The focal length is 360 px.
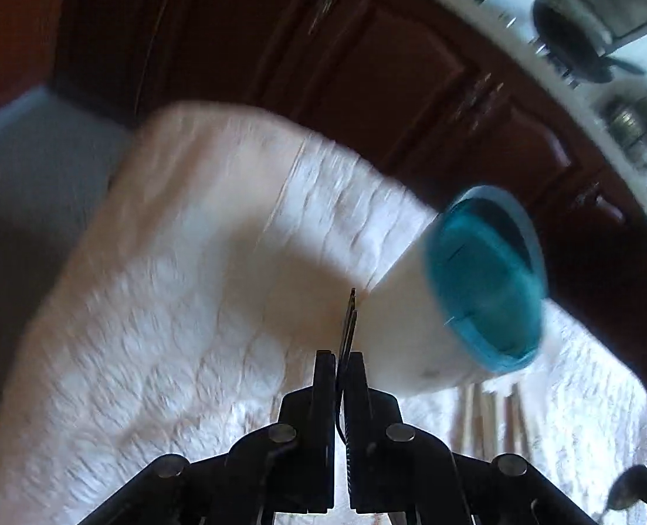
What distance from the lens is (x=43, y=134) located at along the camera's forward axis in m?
0.812

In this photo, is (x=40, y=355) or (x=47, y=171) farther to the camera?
(x=47, y=171)

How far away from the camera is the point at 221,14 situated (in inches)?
27.49

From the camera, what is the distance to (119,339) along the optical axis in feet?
0.639

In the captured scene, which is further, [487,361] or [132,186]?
[132,186]

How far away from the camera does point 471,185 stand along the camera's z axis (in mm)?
914

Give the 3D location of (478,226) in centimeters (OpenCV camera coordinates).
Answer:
(11.9, -2.9, 26.0)

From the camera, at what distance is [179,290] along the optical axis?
0.229 m

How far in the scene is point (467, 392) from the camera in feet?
1.036

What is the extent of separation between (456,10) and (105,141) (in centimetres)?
101.6

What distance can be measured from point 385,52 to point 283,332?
2.363 feet

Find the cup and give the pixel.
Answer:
(463, 299)

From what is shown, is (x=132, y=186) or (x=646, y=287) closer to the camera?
(x=132, y=186)

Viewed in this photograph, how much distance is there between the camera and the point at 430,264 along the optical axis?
19.8cm

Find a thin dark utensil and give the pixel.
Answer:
[349,319]

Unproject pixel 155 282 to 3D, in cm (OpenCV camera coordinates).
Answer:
(-11.2, 1.2, 22.3)

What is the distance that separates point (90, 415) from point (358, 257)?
244 millimetres

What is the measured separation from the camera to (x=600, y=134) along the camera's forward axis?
67.9 cm

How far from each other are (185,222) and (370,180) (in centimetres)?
17.8
